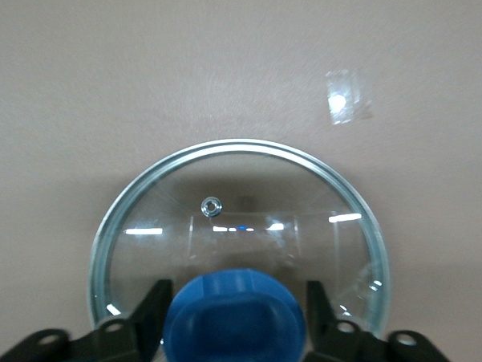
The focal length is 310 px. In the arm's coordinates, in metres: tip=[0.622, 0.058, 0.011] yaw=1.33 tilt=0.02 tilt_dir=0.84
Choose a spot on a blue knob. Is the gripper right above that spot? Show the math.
Blue knob: pixel (235, 318)
Where the gripper would land: (239, 292)
Offset right in the image ≈ 0.000 m
Offset up in the image ≈ 0.005 m (measured parallel to the ground, though from here the point appears below the landing spot)
Image right, in the arm's axes = (cos(yaw), sin(yaw)) = (cos(1.33), sin(1.33)) = (0.238, 0.971)
Image up, in the arm's axes = (-sin(yaw), cos(yaw)) = (-0.971, 0.238)
Move = offset right * image right + offset up * image up = 0.000 * (0.238, 0.971) + 0.005 * (-0.971, 0.238) = (-0.005, 0.001) m
Target = tip + move = (0.622, 0.058) + (-0.005, 0.001) = (0.617, 0.059) m
Distance to move = sqrt((-0.005)^2 + 0.001^2) = 0.005 m
Lined up (within 0.02 m)? 0.005 < 0.02, so yes
